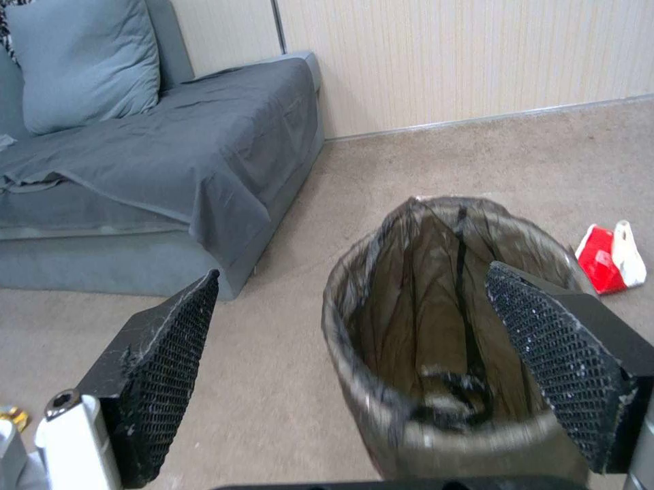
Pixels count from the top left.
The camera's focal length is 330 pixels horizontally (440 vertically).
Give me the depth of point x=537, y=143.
Roughly 1070 millimeters.
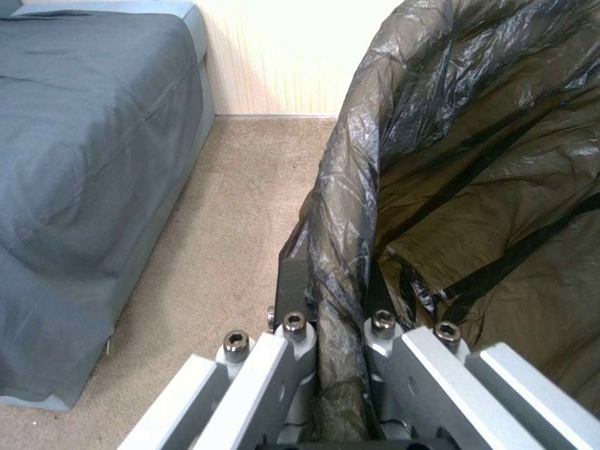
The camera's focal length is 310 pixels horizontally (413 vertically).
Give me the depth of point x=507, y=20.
Roughly 151 millimeters.
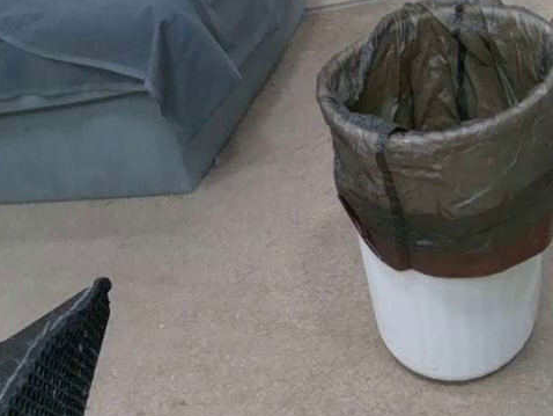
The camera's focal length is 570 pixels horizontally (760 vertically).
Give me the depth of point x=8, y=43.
Roughly 1073 millimeters.
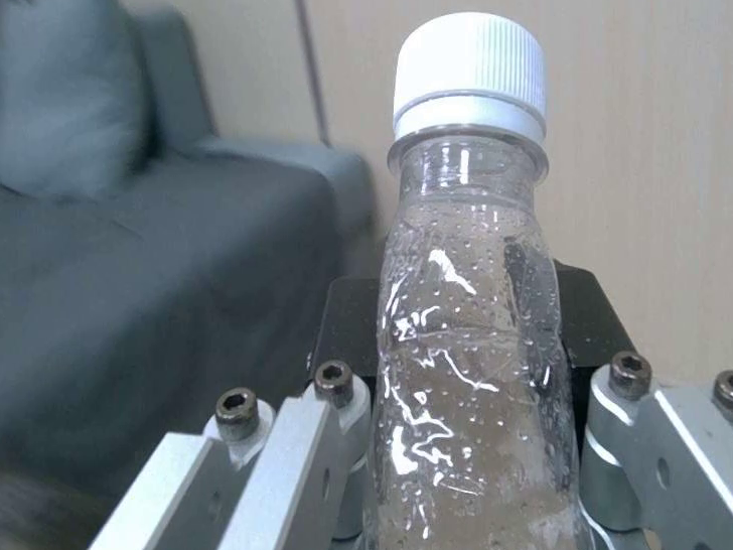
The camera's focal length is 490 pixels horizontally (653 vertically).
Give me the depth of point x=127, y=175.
Roughly 1195 millimeters.
